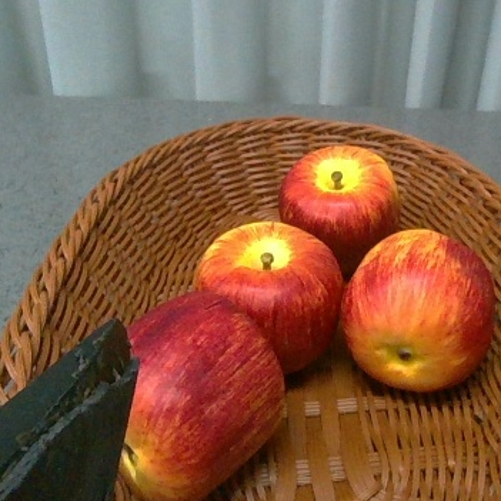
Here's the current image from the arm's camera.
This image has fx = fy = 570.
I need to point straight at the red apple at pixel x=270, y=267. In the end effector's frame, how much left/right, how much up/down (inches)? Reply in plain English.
To line the gripper up with the red apple at pixel x=270, y=267 in its own frame, it should move 1.0 inches left and 3.1 inches down.
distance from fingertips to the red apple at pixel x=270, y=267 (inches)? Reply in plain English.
Around 6.0 inches to the red apple at pixel x=270, y=267.
